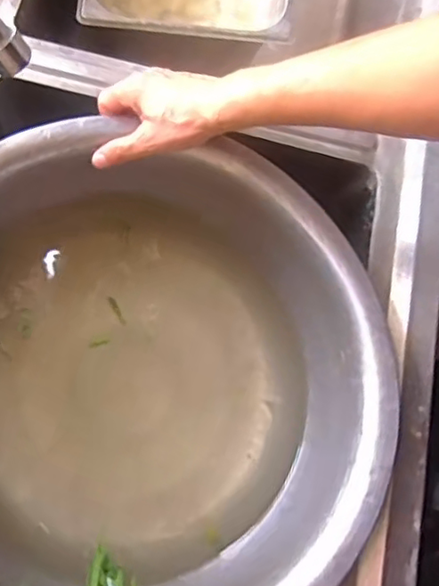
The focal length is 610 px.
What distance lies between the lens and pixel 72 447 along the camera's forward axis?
623 mm

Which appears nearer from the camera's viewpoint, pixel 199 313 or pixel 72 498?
pixel 72 498

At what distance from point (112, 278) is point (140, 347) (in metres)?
0.08

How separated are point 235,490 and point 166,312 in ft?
0.63

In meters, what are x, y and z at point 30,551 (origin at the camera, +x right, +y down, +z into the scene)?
(-0.176, 0.236, 0.564)

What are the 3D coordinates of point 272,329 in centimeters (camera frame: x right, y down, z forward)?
(5.2, 3.6, 67.7)

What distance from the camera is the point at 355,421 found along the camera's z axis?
2.024 ft

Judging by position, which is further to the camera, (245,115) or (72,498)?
(72,498)

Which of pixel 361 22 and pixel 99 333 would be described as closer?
pixel 99 333

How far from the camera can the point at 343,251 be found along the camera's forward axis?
0.58m

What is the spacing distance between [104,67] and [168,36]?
13.9 centimetres

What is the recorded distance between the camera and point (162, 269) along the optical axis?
668mm

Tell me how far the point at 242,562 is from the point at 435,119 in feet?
1.34

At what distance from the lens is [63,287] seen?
2.136 feet

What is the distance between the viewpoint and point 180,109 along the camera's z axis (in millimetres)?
510

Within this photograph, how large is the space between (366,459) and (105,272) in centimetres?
31.3

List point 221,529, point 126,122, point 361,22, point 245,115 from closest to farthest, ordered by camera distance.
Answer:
point 245,115, point 126,122, point 221,529, point 361,22

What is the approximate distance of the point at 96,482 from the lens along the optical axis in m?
0.62

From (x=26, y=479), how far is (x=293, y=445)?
0.27m

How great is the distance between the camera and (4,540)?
1.832 ft

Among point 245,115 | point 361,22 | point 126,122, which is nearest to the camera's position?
point 245,115

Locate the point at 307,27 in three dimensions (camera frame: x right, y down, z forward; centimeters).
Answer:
(12.6, -39.1, 88.7)

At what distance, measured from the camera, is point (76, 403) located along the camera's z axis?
638 millimetres
